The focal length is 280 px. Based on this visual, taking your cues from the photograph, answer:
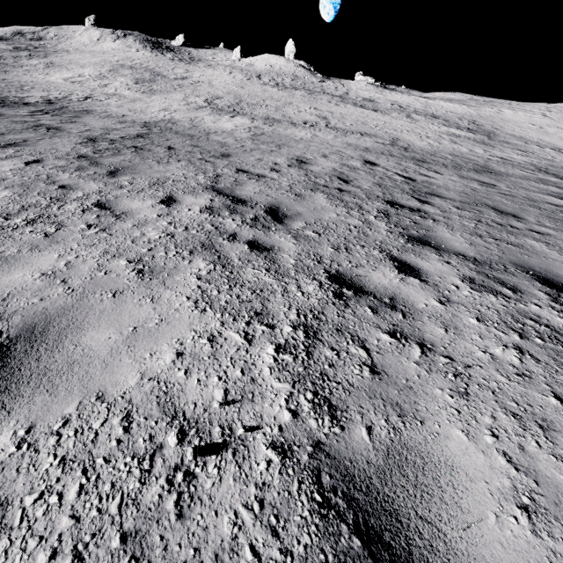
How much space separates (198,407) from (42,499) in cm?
80

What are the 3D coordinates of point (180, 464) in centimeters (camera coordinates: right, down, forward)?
(-54, 99, 152)

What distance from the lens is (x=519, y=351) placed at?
2.49 meters

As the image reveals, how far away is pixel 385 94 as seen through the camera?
131ft

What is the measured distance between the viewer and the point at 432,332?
8.55 feet

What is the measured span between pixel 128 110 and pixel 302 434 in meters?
23.4

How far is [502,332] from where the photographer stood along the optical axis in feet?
8.88

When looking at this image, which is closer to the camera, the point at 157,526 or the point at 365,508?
the point at 157,526

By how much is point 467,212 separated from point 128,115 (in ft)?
60.5

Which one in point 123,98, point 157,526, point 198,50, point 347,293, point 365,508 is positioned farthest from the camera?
point 198,50

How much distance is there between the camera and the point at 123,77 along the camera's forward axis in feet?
110

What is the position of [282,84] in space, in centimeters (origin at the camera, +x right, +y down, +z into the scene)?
(18, -2730, 3891)

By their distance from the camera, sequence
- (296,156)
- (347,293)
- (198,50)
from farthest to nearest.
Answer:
(198,50) > (296,156) > (347,293)

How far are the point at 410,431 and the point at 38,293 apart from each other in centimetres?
328

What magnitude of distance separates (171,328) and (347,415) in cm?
152

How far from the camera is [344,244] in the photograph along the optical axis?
13.7 ft

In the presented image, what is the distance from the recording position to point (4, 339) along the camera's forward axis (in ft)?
7.02

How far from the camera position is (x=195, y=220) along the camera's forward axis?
4.41 meters

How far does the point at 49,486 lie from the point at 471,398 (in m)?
2.60

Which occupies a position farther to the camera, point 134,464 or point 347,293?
point 347,293

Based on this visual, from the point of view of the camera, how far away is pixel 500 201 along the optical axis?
784 centimetres

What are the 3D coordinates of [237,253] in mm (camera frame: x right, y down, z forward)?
(-554, -352, 3580)

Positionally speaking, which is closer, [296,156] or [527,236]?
[527,236]
